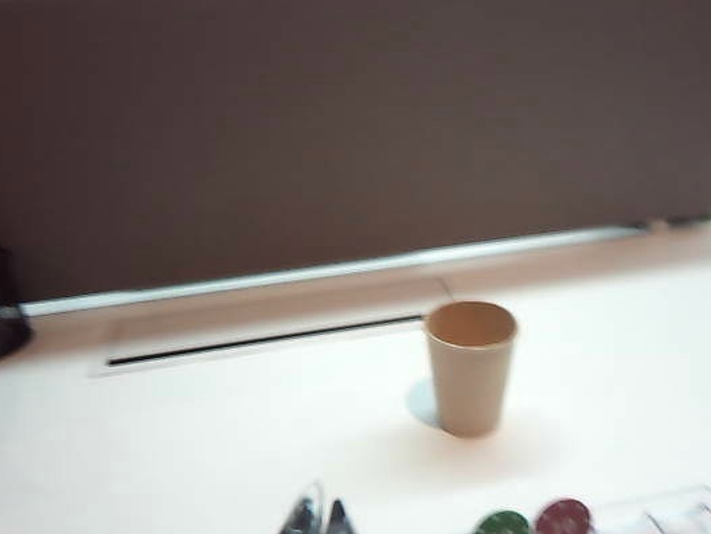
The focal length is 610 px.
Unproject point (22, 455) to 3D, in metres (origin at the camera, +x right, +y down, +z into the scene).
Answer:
(-0.272, 0.154, 0.509)

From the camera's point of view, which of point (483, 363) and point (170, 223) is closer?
point (483, 363)

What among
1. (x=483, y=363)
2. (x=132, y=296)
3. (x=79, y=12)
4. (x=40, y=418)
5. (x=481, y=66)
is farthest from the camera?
(x=132, y=296)

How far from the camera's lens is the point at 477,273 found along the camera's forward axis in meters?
0.749

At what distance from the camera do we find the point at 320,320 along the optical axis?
26.43 inches

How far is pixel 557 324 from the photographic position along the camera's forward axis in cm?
62.4

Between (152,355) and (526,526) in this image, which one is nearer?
(526,526)

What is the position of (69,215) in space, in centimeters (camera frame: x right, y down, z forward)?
(-30.9, -5.5, 67.6)

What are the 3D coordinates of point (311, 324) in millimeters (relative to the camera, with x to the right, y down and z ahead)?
(-48, 63, 667)

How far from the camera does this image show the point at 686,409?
489 mm

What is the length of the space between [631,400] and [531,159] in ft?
1.082

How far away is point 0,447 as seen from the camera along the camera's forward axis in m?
0.521

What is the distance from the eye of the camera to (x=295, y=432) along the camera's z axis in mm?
505

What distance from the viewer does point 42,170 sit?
0.650 m

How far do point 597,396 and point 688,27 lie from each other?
45.3 cm

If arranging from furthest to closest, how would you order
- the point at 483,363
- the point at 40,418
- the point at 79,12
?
the point at 79,12 → the point at 40,418 → the point at 483,363

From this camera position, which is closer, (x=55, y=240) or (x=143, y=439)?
(x=143, y=439)

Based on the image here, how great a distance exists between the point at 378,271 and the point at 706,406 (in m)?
0.400

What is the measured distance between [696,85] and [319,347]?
1.780ft

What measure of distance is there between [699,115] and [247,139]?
54.2cm

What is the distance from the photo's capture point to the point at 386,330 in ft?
2.106

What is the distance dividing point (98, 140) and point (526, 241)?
535 mm

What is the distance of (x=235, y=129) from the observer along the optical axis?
26.03 inches
